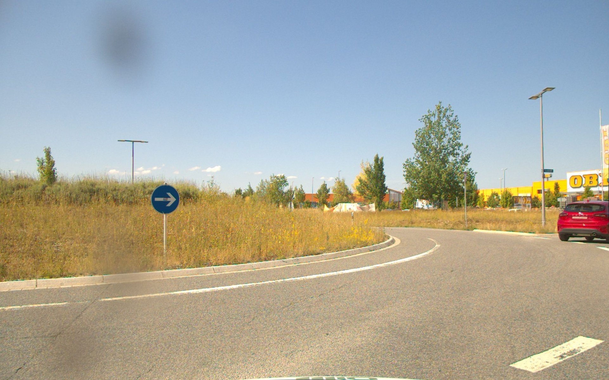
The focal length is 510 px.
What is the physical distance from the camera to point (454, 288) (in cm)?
824

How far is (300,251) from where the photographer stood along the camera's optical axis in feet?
39.9

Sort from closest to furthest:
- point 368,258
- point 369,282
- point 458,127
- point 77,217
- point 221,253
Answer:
point 369,282 → point 221,253 → point 368,258 → point 77,217 → point 458,127

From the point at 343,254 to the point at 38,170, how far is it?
40.0ft

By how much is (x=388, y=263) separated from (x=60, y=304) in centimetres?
667

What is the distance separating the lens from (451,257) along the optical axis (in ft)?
40.9

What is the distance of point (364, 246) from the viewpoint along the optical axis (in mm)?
14142

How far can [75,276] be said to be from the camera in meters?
8.85

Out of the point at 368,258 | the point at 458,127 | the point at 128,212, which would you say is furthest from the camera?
the point at 458,127

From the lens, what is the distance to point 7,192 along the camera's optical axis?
14.9 metres

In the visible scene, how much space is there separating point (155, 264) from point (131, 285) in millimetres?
1608

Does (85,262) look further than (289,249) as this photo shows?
No

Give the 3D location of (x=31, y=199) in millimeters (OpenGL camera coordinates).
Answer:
(-7489, -321, -13784)

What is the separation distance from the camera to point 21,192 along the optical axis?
1518cm

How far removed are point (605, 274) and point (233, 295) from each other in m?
7.00

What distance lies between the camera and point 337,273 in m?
9.74

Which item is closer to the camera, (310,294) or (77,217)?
(310,294)

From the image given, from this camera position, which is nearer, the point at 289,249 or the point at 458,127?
the point at 289,249

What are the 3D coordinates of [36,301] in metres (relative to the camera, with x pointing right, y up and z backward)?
(-3.84, -1.54, -7.21)

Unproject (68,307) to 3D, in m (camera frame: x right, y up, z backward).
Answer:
(-3.22, -1.54, -6.84)

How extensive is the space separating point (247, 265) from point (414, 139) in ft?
141

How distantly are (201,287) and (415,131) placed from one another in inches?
1759

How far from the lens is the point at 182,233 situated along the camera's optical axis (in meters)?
12.9
